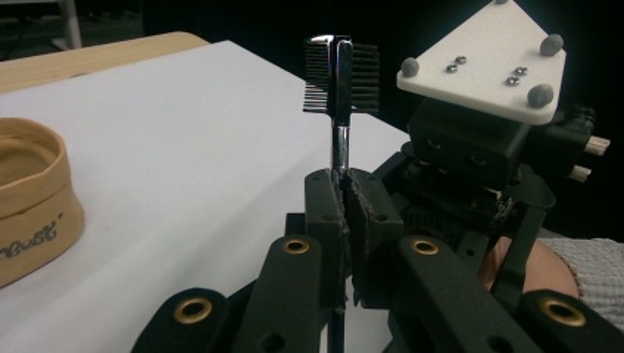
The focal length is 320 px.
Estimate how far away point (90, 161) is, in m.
0.292
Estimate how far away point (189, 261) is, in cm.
25.0
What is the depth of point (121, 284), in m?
0.222
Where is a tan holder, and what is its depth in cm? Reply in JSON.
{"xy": [41, 212], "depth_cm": 19.0}
